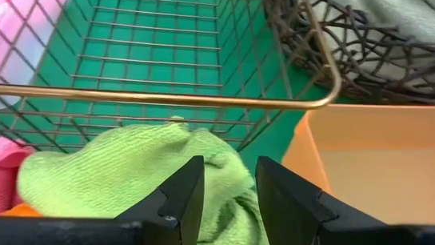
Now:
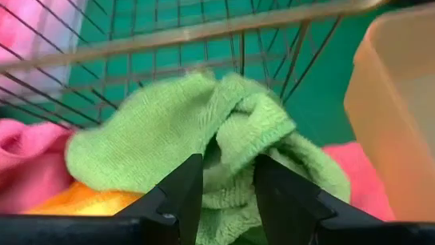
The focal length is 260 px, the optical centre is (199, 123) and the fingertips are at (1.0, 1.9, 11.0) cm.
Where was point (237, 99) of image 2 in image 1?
[210, 153]
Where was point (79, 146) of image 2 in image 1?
[39, 168]
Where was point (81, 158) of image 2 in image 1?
[39, 181]
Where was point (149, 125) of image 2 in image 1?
[121, 160]
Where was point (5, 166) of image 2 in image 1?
out of view
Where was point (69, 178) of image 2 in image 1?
[10, 200]
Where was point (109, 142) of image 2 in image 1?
[77, 169]
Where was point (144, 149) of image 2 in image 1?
[111, 182]
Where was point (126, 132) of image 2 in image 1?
[96, 163]
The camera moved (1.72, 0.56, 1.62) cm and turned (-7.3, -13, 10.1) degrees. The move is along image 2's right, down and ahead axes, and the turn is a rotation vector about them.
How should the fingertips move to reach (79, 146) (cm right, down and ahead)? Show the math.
Same point in image 1: (39, 168)
Lens distortion: small
With the camera's turn undone = (39, 168) rotated by (7.3, 13, -10.1) degrees = (119, 151)
Parallax in x = 119 − 79 = 40 px
Pixels from centre = 119 − 199 = -80 px
Depth = (focal length × move right − pixels from centre × move ahead) / parallax = (260 × 1.72 − (-80) × 1.62) / 40 = (447.2 − (-129.6)) / 40 = 576.8 / 40 = 14.4 cm
Right of the camera = (x − centre x) × depth / focal length = (79 − 199) × 14.4 / 260 = -6.6 cm
Down from the camera = (y − centre y) × depth / focal length = (146 − 123) × 14.4 / 260 = 1.3 cm
Offset = (right, down, depth) − fingertips = (-6.6, 1.3, 14.4) − (1.0, 1.9, 11.0) = (-7.6, -0.6, 3.4) cm
Between the fingers? no
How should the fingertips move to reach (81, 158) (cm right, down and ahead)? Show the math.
Same point in image 1: (39, 181)
Lens distortion: small
With the camera's turn undone = (39, 181) rotated by (7.3, 13, -10.1) degrees = (122, 162)
Parallax in x = 122 − 81 = 41 px
Pixels from centre = 122 − 199 = -77 px
Depth = (focal length × move right − pixels from centre × move ahead) / parallax = (260 × 1.72 − (-77) × 1.62) / 41 = (447.2 − (-124.74)) / 41 = 571.94 / 41 = 13.9 cm
Right of the camera = (x − centre x) × depth / focal length = (81 − 199) × 13.9 / 260 = -6.3 cm
Down from the camera = (y − centre y) × depth / focal length = (158 − 123) × 13.9 / 260 = 1.9 cm
Offset = (right, down, depth) − fingertips = (-6.3, 1.9, 13.9) − (1.0, 1.9, 11.0) = (-7.3, 0.0, 2.9) cm
Between the fingers? no
